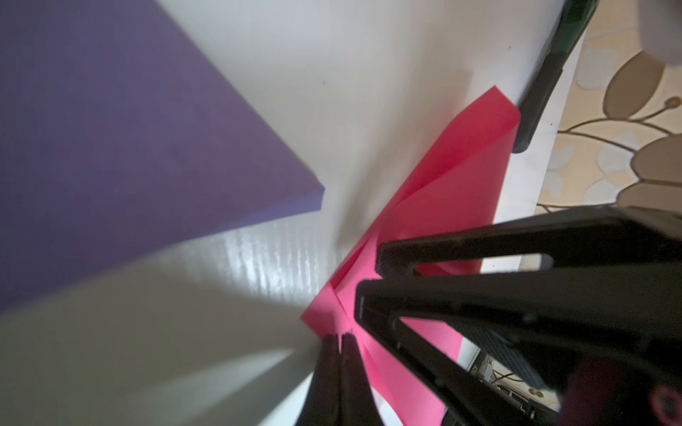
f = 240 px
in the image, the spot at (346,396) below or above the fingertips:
Below
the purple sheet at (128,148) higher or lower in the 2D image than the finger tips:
Higher
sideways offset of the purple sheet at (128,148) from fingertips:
Left: 3.8 centimeters
